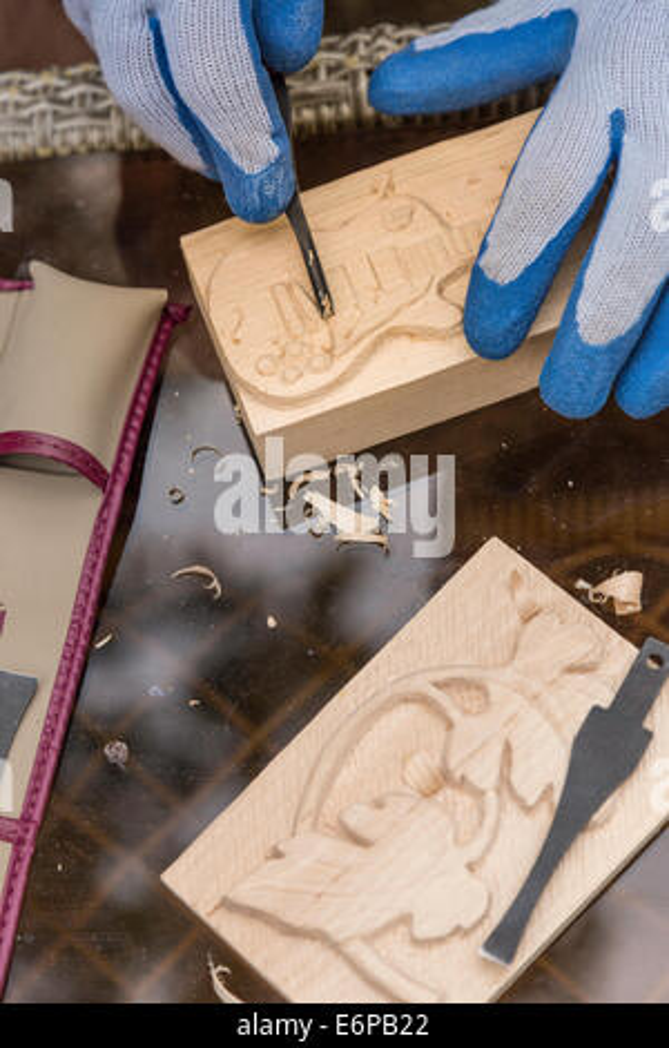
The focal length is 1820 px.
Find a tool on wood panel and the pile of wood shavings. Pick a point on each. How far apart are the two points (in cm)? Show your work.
Tool on wood panel: pixel (302, 217), depth: about 61.9 cm
Pile of wood shavings: pixel (340, 513), depth: about 62.6 cm
Difference in the image plane: about 10.1 cm
Depth difference = 62.6 - 61.9 = 0.7 cm
Straight-line distance = sqrt(difference in the image plane^2 + depth difference^2) = sqrt(10.1^2 + 0.7^2) = 10.1 cm
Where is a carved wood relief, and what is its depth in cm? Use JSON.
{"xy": [422, 808], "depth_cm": 57.0}
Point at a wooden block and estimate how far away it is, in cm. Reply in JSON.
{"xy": [375, 302], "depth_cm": 62.1}
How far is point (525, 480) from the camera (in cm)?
62.6
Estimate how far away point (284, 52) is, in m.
0.594
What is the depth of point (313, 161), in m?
0.675
